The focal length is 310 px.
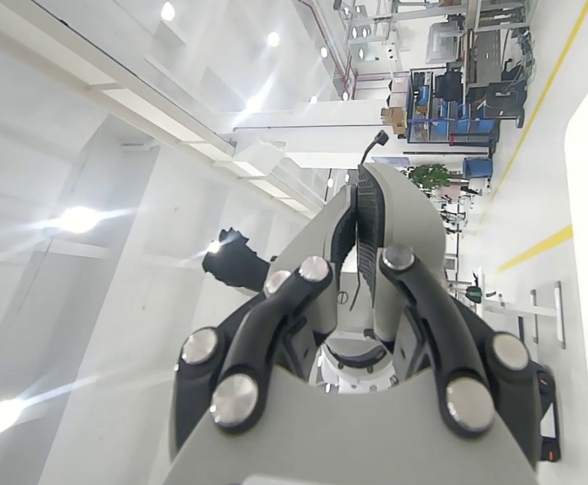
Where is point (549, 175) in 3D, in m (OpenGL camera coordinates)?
(2.274, 0.572, -2.286)

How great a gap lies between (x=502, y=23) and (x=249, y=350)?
4527mm

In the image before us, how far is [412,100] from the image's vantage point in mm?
4494

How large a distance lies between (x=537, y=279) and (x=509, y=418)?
3454 mm

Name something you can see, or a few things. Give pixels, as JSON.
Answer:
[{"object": "thin black zip tie", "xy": [371, 147]}]

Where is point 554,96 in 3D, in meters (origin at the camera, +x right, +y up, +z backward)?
(2.304, 1.274, -2.142)

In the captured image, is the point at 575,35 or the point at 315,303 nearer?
the point at 315,303

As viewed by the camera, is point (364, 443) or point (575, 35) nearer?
point (364, 443)

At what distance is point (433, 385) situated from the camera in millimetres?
66

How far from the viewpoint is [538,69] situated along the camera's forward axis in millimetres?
2493

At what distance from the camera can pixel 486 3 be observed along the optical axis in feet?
9.446

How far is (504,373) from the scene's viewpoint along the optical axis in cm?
6.7

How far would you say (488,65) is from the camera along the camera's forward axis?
3129mm

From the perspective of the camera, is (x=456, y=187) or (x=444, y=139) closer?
(x=444, y=139)

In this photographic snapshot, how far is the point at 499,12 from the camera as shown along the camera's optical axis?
114.92 inches

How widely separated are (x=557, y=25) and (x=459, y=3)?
158.9cm

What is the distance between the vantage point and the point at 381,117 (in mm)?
4880

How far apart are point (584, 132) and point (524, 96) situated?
11.667ft
